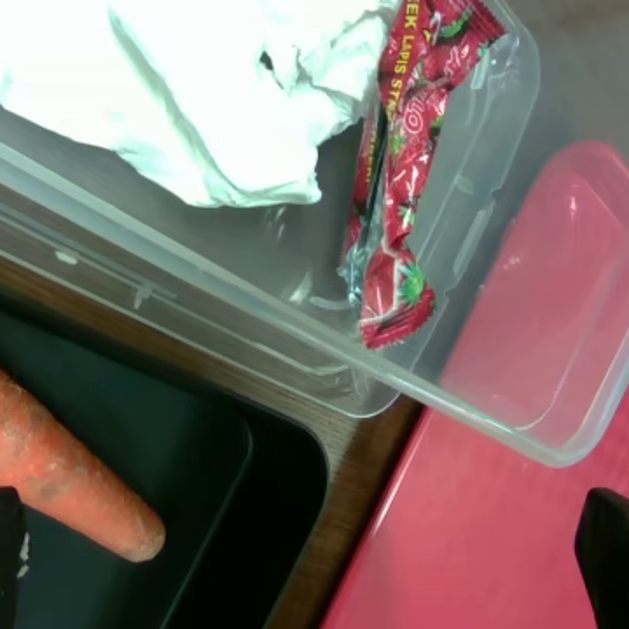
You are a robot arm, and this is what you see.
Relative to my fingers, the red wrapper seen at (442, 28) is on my right.
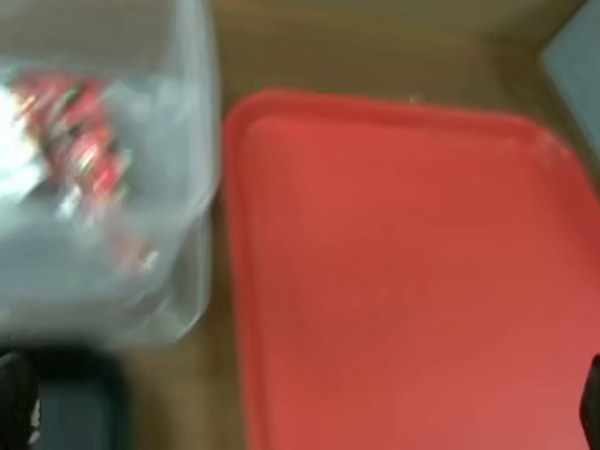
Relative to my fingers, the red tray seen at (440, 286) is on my right.
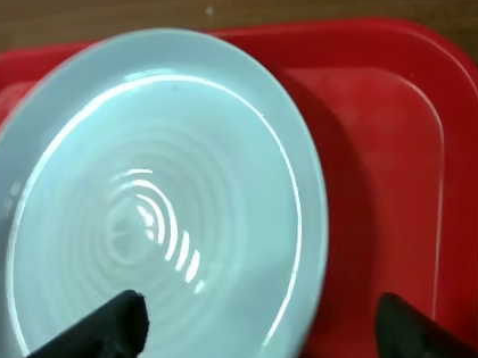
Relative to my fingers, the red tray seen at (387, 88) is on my right.
